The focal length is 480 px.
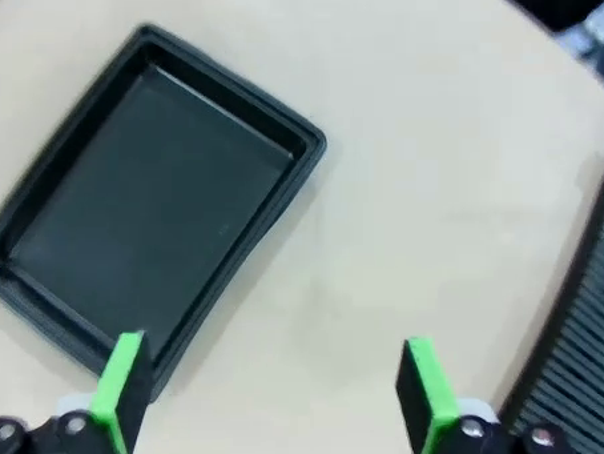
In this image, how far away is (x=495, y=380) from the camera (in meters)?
0.308

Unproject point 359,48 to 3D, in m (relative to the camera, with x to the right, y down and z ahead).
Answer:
(0.043, -0.127, 0.324)

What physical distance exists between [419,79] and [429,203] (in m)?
0.091

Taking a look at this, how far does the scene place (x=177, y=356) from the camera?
25.0 cm

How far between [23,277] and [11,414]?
0.308 feet

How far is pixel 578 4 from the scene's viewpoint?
0.804 meters

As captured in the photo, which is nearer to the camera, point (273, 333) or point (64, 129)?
point (64, 129)

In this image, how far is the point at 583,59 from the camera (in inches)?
45.72

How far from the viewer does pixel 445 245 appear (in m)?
0.314

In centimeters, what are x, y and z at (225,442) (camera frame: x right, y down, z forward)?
(-4.6, 13.5, 27.5)

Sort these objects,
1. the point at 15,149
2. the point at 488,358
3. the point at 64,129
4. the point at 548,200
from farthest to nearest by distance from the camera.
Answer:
the point at 548,200
the point at 488,358
the point at 15,149
the point at 64,129

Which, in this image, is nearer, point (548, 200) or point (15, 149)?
point (15, 149)

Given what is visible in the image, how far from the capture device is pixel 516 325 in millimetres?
316

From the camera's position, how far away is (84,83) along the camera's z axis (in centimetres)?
28.8

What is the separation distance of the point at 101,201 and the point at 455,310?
9.54 inches

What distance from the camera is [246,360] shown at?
284 mm

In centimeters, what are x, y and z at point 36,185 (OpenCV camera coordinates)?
(-15.7, -2.4, 25.2)

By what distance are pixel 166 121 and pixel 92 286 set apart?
4.52 inches

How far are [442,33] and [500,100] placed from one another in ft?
0.224

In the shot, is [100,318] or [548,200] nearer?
[100,318]

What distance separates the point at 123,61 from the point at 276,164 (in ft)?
0.382

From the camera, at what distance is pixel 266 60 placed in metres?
0.311

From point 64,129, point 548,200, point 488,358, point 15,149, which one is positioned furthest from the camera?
point 548,200
